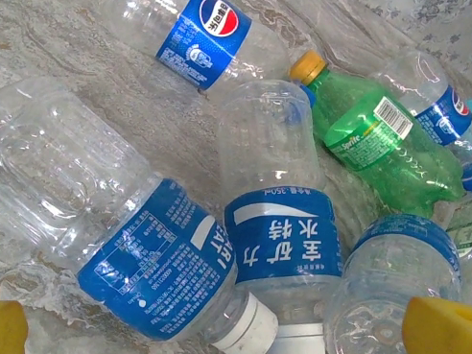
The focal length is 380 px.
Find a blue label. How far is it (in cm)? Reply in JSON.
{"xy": [167, 260], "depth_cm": 15.1}
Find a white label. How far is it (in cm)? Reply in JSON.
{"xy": [387, 110], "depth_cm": 27.1}
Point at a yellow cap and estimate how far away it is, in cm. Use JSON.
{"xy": [310, 65], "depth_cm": 28.0}
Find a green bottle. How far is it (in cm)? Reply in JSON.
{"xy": [367, 129], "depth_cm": 27.1}
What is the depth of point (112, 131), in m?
0.175
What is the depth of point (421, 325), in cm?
8.6
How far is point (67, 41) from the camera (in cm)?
24.3
